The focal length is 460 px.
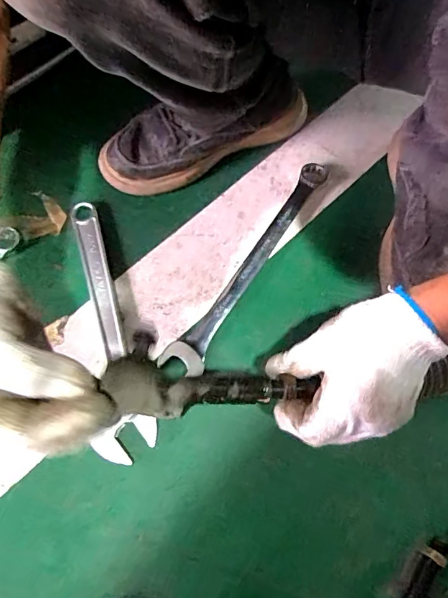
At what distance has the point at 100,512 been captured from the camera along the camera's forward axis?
447mm

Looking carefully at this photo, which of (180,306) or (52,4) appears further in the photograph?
(180,306)

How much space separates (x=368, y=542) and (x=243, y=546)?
0.377 feet

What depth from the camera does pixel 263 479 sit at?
459 millimetres

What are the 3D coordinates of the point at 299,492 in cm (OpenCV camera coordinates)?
(7.4, 18.6, 45.4)

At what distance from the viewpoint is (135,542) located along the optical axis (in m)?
0.436

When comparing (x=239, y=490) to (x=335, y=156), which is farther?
(x=335, y=156)

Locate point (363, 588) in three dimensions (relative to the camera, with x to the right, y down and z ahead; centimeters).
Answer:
(12.3, 25.4, 41.6)

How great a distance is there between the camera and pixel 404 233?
480 millimetres

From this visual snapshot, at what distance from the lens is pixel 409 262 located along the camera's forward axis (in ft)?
1.559

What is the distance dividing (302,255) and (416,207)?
0.134m

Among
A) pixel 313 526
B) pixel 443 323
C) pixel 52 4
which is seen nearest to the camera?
pixel 52 4

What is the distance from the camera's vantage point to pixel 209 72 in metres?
0.280

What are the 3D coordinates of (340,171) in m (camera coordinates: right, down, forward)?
(0.147, -0.160, 0.569)

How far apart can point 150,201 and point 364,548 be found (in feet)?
1.405

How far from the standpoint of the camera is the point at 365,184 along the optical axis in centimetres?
57.0

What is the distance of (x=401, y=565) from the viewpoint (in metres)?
0.418

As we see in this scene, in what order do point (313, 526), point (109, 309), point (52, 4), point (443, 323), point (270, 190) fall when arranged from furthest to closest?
1. point (270, 190)
2. point (109, 309)
3. point (313, 526)
4. point (443, 323)
5. point (52, 4)

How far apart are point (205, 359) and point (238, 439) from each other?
86mm

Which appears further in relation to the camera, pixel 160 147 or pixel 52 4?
pixel 160 147

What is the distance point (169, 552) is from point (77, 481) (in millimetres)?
109

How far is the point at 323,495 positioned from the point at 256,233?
0.942 feet

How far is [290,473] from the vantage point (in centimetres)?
46.0
